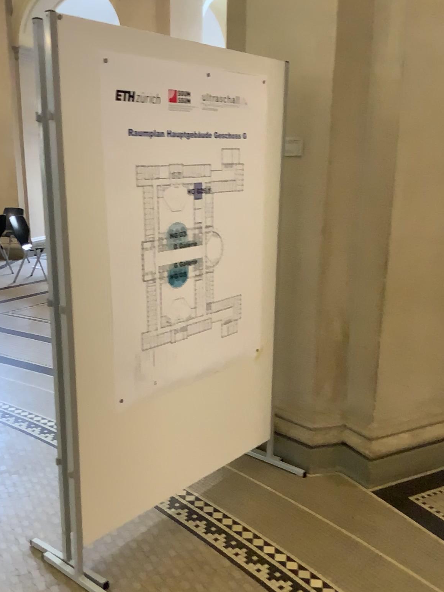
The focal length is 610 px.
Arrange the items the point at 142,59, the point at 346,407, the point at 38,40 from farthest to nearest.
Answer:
the point at 346,407 > the point at 142,59 > the point at 38,40

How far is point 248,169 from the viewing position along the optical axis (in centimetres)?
263

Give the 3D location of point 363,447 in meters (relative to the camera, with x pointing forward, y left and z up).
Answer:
(3.02, -0.70, -0.75)

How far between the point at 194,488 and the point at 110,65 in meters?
1.88

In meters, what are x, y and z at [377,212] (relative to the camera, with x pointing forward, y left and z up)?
(2.83, -0.71, 0.38)

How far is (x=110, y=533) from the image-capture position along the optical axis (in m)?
2.42

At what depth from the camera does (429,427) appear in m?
3.15

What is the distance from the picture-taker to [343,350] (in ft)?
10.0

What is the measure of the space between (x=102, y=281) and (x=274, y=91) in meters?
1.19

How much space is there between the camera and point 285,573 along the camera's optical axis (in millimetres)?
2278

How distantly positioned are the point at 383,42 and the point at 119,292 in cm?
159

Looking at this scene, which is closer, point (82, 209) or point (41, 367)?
point (82, 209)

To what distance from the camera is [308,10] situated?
2778mm

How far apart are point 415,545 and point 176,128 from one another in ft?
6.26

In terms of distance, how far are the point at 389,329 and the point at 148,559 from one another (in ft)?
4.91

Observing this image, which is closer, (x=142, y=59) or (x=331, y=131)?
(x=142, y=59)

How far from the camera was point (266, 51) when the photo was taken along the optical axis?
9.79 ft

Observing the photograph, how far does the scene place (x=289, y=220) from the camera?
295cm

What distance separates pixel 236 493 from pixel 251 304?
89cm

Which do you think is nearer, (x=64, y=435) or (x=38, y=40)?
(x=38, y=40)

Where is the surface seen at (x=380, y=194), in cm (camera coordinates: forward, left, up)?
(280, -72, 46)

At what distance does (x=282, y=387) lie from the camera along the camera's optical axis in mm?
3109

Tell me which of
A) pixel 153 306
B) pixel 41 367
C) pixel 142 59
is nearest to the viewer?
pixel 142 59
